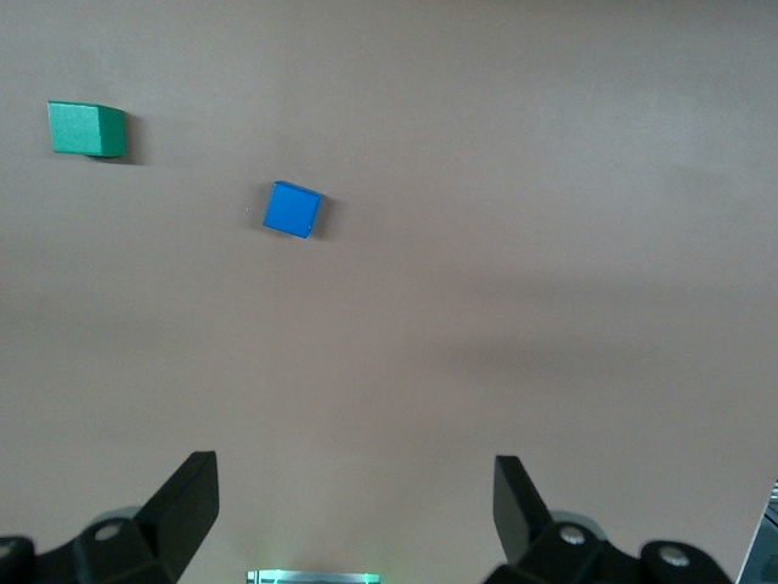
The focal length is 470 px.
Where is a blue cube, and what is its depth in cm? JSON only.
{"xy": [293, 206], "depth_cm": 50.5}
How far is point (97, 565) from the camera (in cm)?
9.6
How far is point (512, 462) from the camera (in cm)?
13.7
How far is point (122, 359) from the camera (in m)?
0.59
